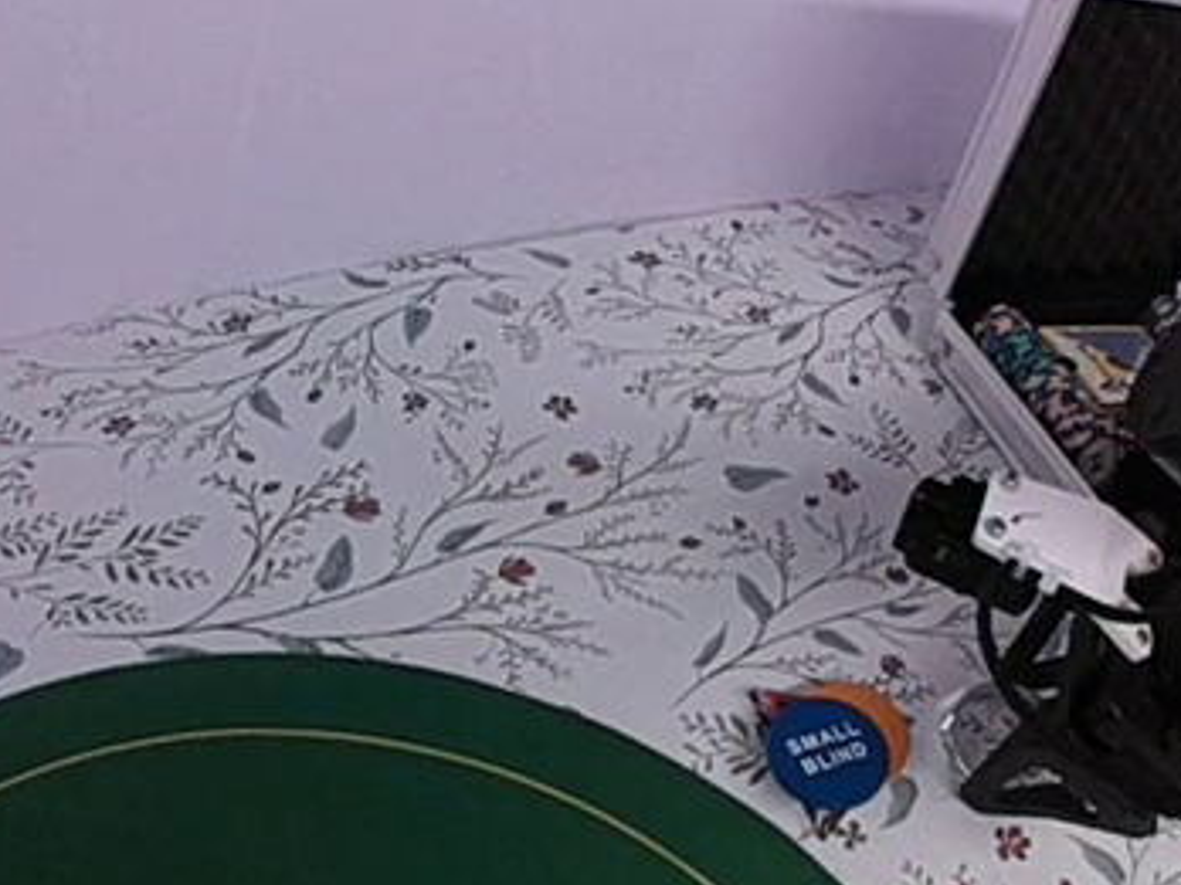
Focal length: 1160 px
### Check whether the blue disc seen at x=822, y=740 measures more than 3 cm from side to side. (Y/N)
Y

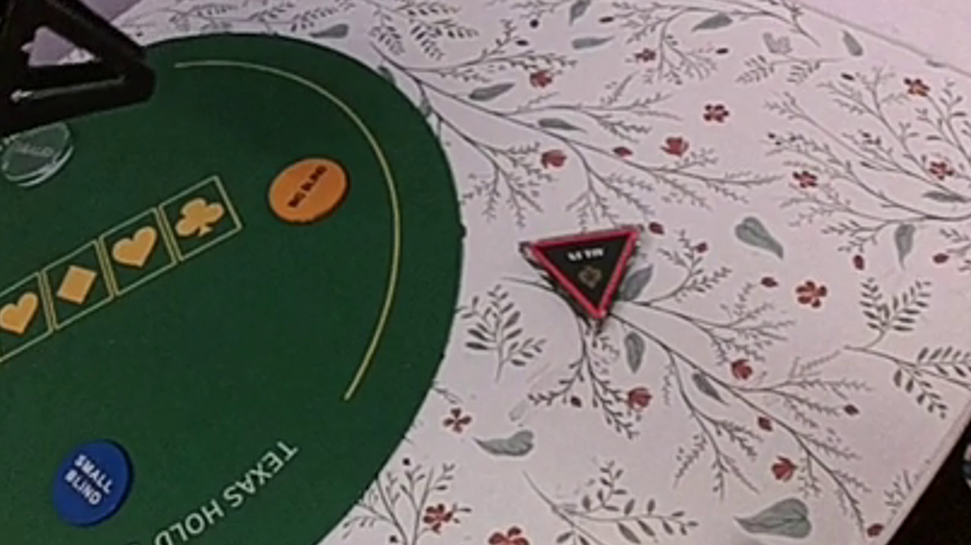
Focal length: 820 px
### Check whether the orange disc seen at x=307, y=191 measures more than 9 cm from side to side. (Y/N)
N

